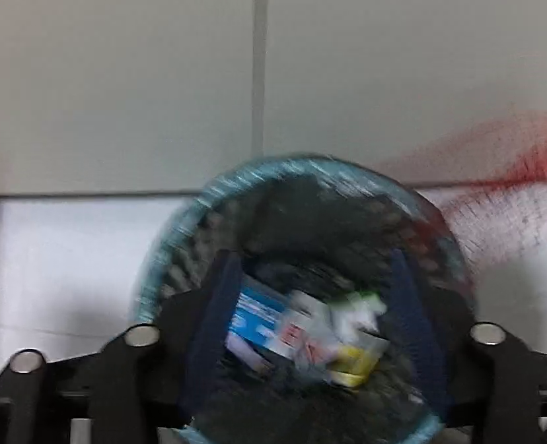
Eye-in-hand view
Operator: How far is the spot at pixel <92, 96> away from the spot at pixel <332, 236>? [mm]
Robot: approx 278 millimeters
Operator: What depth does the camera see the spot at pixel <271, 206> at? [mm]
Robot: It's roughly 371 millimeters from the lens.
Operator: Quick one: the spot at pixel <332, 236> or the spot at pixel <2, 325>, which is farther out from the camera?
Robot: The more distant is the spot at pixel <2, 325>.
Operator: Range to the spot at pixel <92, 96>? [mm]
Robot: 272 millimeters, roughly.
